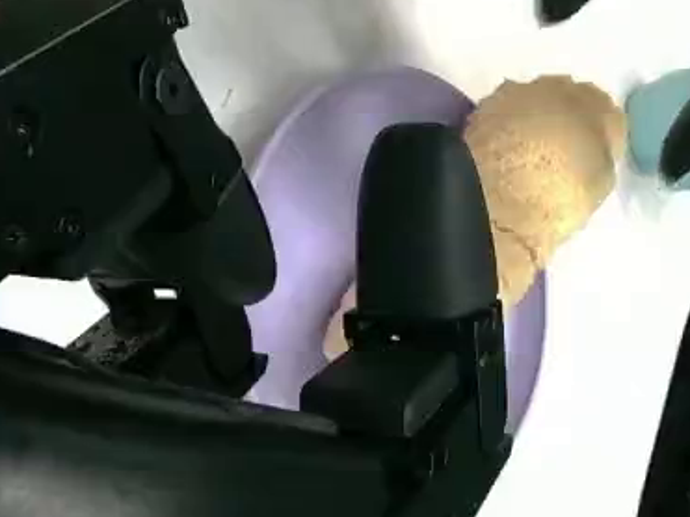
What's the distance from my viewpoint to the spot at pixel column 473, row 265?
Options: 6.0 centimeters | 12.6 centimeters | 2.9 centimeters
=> 12.6 centimeters
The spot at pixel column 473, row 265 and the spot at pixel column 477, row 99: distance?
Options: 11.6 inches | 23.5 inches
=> 11.6 inches
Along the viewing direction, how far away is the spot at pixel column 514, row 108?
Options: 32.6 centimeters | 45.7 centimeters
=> 32.6 centimeters
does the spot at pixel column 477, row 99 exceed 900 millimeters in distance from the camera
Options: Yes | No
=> No
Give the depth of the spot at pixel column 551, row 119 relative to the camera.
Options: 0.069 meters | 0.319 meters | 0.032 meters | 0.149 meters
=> 0.319 meters
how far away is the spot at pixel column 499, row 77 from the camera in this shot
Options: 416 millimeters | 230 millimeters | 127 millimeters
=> 416 millimeters
